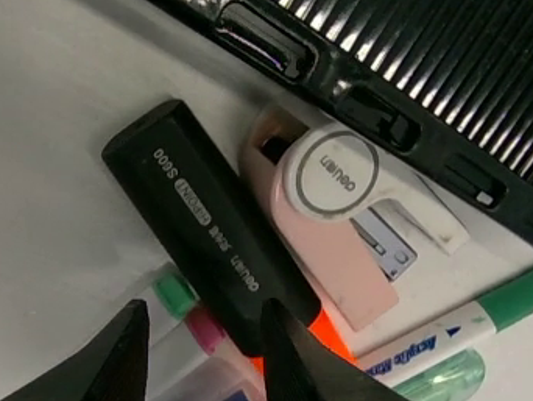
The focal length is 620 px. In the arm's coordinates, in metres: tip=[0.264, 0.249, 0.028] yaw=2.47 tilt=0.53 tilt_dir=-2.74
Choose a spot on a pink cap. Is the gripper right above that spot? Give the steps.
Pink cap: pixel (200, 322)
Going straight down, the gripper lands at: (192, 280)
Error right in the image ≈ 0.004 m
Error up in the image ≈ -0.016 m
Image right, in the arm's axes = (cos(yaw), sin(yaw)) = (cos(2.47), sin(2.47)) = (-0.783, 0.622)
Image up, in the arm's axes = (-sin(yaw), cos(yaw)) = (-0.622, -0.783)
Move = error right · image right + error up · image up = 0.004 · (-0.783, 0.622) + (-0.016) · (-0.622, -0.783) = (0.007, 0.015) m
New position = tip + move = (0.264, 0.249) + (0.007, 0.015) = (0.271, 0.264) m
Distance to move = √(0.007² + 0.015²) = 0.017 m
Lined up (within 0.02 m)? 0.017 < 0.02, so yes
